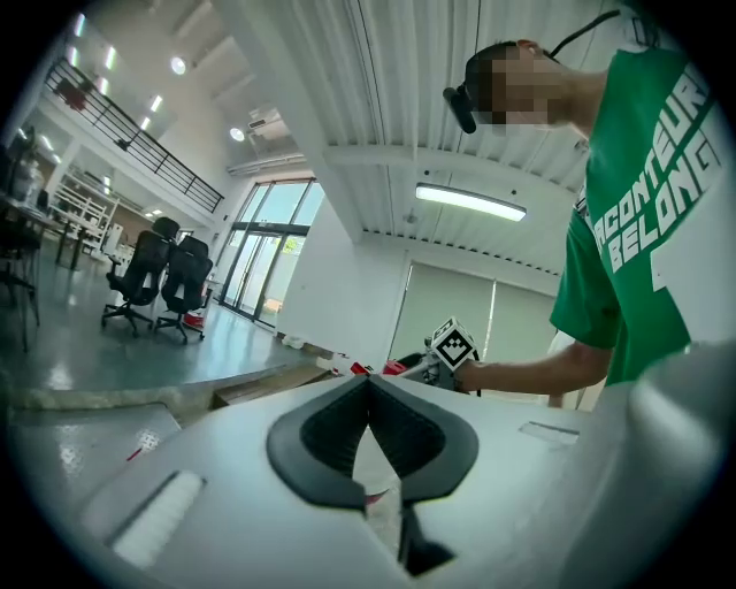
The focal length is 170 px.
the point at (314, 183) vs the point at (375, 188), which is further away point at (314, 183)
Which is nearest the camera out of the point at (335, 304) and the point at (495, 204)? point at (495, 204)
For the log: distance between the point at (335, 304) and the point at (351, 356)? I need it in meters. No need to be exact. 1.0
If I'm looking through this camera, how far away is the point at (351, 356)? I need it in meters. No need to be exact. 3.1
